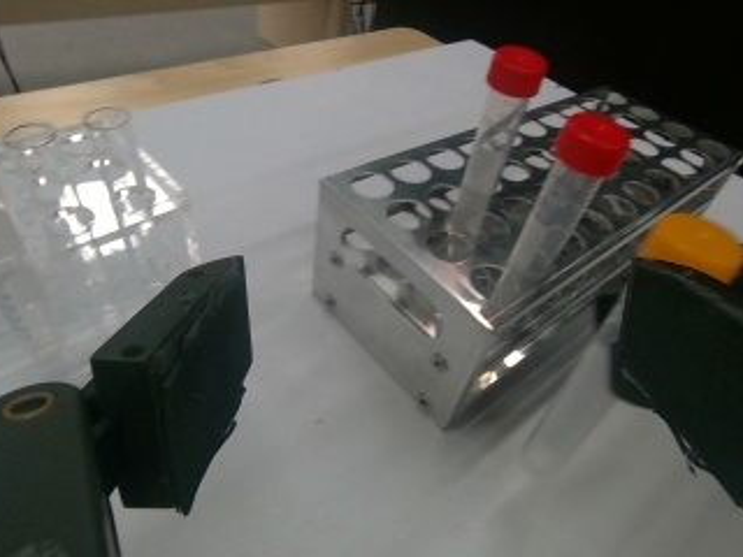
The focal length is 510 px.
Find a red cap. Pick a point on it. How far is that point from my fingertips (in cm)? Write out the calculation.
Where the fingertips would meet: at (425, 311), depth ≈ 11.4 cm
Red cap: at (518, 70), depth ≈ 18.5 cm
Ahead = object depth - fingertip depth = 18.5 - 11.4 = 7.1 cm
Right of the fingertips ≈ 4.0 cm
Down from the fingertips ≈ -8.4 cm
Straight-line distance = sqrt(ahead^2 + right^2 + down^2) = sqrt(7.1^2 + 4.0^2 + (-8.4)^2) = 11.7 cm
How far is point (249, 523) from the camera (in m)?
0.187
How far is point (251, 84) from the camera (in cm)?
47.3
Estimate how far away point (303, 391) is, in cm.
23.0
